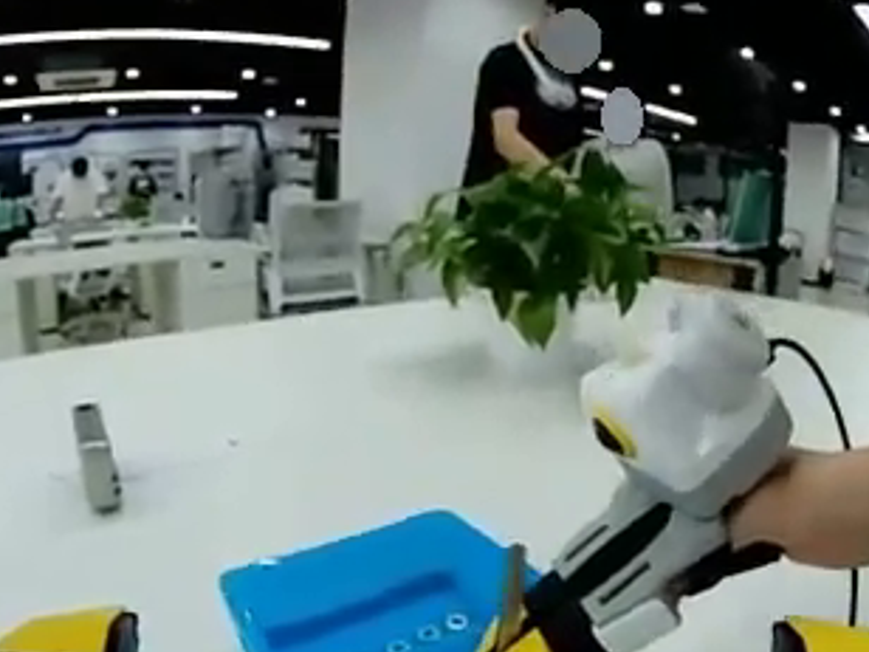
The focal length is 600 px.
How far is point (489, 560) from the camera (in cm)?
36.3
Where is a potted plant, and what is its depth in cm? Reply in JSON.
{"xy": [537, 235], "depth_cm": 74.3}
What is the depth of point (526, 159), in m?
1.603
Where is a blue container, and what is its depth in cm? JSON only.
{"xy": [362, 628], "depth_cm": 34.0}
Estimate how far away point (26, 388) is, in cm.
72.8
